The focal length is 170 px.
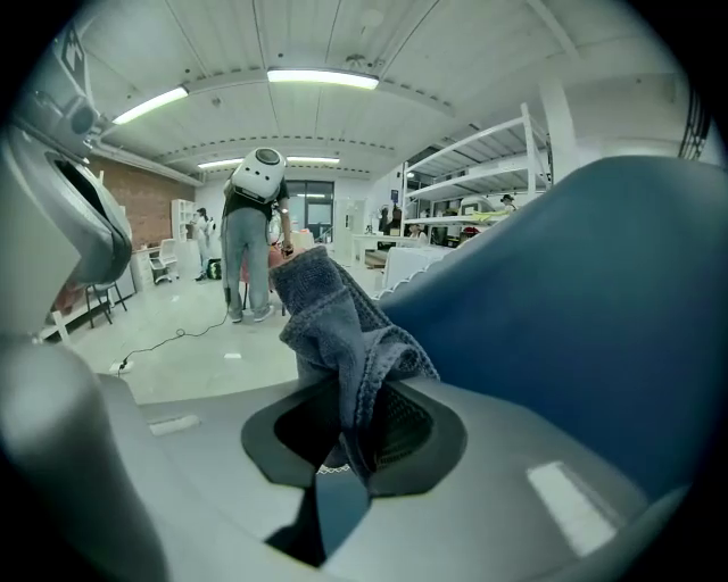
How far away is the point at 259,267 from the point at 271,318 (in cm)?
49.1

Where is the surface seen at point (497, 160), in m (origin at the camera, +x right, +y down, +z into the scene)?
(1.613, -1.489, 1.442)

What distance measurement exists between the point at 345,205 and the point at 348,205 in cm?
10.6

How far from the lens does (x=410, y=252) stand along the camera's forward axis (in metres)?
1.20

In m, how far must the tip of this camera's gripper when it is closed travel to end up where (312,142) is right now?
4.49

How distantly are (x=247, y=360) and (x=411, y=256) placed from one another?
4.368 feet

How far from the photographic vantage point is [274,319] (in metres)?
1.50

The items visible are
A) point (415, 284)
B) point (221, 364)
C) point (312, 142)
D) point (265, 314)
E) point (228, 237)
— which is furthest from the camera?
point (312, 142)

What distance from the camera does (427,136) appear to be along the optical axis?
8.083ft

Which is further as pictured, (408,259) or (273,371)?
(408,259)

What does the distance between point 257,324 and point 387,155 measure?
4.34 metres

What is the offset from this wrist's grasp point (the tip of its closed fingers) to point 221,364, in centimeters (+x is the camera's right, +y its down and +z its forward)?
(-93.0, 47.0, 79.9)

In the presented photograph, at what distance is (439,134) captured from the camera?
2236 millimetres

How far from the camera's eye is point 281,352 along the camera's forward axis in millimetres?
1082

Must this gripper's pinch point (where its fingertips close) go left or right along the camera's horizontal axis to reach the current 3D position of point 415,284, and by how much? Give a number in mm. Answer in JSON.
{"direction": "right", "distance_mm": 41}

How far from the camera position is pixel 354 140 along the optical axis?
121.01 inches

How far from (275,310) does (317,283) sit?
1.82 m

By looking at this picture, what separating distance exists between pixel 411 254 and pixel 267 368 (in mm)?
1214

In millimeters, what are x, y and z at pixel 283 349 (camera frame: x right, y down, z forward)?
(-545, 445, 1112)

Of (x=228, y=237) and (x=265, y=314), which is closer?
(x=228, y=237)

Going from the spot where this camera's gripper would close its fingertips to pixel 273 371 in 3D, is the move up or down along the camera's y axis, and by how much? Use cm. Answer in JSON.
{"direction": "down", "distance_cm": 46.5}

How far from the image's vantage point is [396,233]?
215.1 centimetres

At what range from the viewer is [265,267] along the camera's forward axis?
4.630 ft

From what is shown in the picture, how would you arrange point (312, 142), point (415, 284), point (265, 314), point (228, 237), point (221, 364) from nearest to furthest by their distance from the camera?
point (415, 284) → point (221, 364) → point (228, 237) → point (265, 314) → point (312, 142)

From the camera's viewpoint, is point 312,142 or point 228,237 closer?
point 228,237

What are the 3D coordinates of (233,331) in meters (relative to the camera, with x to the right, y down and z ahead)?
(-1.109, 0.392, 1.273)

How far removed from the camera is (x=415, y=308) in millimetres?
103
